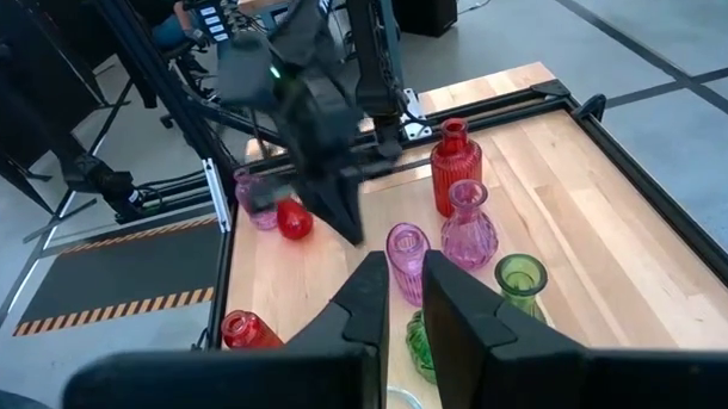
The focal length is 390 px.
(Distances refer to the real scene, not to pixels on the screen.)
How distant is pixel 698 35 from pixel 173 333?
330.2 cm

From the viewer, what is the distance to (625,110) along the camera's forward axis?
2021 millimetres

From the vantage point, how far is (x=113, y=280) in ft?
6.127

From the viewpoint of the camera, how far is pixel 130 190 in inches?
32.82

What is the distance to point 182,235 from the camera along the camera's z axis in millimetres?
1989

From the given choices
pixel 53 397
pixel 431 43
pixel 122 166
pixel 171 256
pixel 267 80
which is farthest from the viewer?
pixel 431 43

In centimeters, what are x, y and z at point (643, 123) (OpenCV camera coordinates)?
(140.8, -40.8, 192.8)

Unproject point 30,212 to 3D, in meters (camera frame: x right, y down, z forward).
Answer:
(-2.138, 0.054, 2.422)

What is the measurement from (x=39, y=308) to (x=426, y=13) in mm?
3093

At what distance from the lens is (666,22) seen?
2493 millimetres

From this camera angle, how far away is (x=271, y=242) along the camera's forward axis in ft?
2.415

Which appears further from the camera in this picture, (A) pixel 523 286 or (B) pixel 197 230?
(B) pixel 197 230

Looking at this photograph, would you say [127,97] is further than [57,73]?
Yes

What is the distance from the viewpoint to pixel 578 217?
62.4 cm

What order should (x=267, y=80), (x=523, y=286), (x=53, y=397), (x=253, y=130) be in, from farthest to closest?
(x=53, y=397), (x=253, y=130), (x=267, y=80), (x=523, y=286)

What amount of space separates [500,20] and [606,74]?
1.067 m

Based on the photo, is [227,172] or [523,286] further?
[227,172]

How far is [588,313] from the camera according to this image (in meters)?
0.522

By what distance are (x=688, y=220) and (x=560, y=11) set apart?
293.6cm

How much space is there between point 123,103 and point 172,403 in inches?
149.59

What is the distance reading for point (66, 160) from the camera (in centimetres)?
72.6

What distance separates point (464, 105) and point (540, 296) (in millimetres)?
484

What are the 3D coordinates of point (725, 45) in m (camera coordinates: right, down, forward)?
(2.062, -0.906, 2.199)
